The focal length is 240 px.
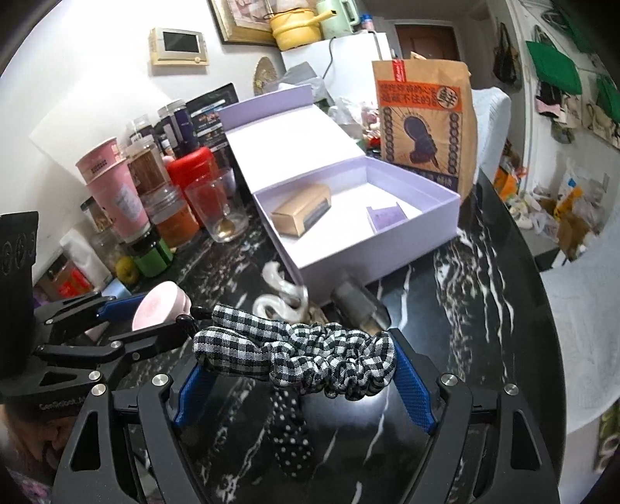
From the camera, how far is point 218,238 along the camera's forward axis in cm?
38.7

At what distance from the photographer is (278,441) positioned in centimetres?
13.5

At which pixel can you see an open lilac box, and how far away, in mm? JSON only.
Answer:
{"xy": [388, 248], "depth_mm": 236}

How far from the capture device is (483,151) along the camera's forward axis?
0.433 meters

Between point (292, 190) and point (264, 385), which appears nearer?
point (264, 385)

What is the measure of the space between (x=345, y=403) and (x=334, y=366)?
0.099m

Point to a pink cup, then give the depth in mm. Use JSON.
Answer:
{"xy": [112, 190], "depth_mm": 269}

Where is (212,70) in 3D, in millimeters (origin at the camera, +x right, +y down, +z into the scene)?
(-332, -695, 596)

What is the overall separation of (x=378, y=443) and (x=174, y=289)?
0.182m

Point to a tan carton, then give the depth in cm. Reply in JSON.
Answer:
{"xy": [302, 209], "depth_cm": 33.4}

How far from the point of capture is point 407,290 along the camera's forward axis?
23.3cm

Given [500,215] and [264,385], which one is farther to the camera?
[500,215]

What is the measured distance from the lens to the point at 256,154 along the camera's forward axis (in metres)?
0.411

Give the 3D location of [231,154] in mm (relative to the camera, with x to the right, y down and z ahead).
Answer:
(-168, -249, 483)

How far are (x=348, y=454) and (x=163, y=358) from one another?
22.8 cm

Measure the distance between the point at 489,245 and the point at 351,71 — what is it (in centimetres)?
101.2

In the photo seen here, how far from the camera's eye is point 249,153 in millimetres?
413

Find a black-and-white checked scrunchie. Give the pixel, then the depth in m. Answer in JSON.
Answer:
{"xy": [298, 359], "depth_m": 0.094}

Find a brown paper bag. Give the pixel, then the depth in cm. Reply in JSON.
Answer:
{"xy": [424, 116], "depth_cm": 27.4}

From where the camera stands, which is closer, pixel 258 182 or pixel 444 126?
pixel 444 126

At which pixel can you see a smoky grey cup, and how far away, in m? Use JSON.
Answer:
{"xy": [359, 301], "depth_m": 0.185}

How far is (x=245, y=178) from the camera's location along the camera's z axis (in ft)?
1.271

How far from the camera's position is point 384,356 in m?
0.095
